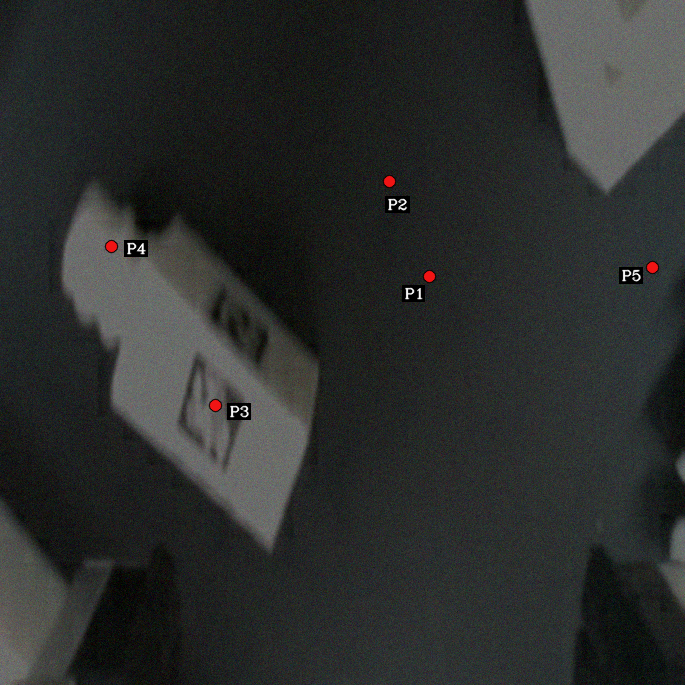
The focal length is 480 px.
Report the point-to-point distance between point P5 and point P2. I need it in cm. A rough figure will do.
10
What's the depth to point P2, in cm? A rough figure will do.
18
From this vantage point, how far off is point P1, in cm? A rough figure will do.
18
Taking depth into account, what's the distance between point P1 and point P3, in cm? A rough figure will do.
8
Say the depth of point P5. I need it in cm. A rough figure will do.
18
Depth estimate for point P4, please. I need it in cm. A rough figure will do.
17
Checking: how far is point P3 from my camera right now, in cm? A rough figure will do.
16
